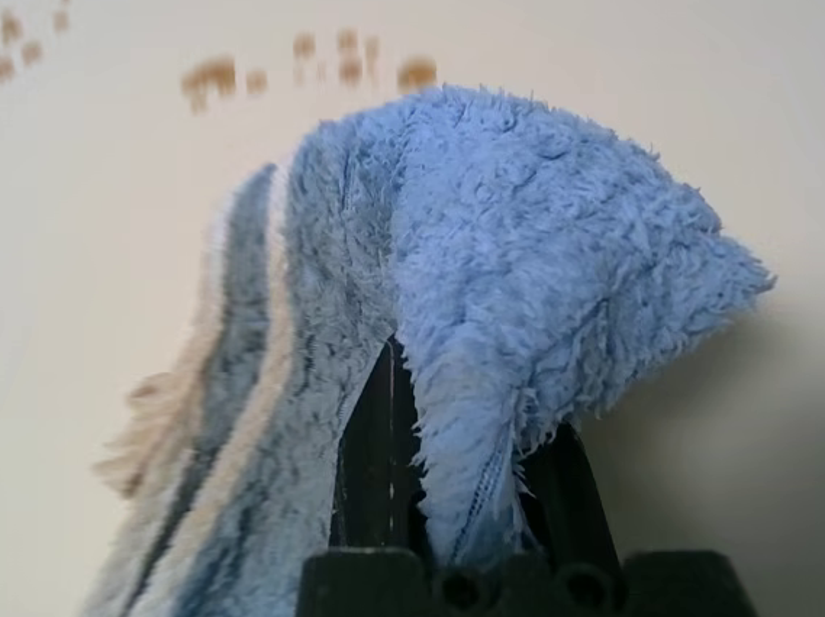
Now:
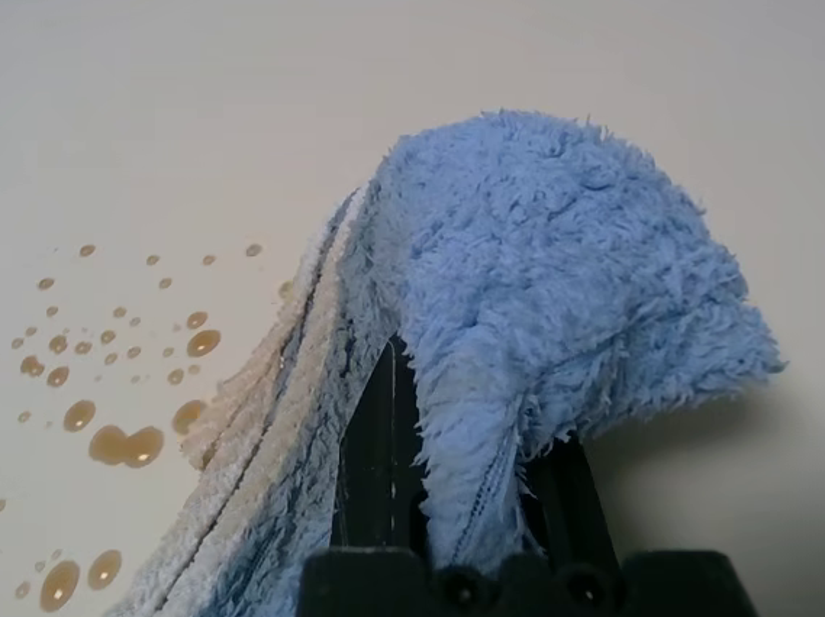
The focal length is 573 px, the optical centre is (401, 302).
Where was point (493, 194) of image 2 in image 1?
moved
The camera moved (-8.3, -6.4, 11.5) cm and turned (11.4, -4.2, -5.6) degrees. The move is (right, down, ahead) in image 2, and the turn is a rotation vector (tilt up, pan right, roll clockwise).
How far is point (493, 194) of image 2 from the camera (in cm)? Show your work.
Same point in image 1: it moved, so can't triangulate
Depth by eye ~ 9.2 cm
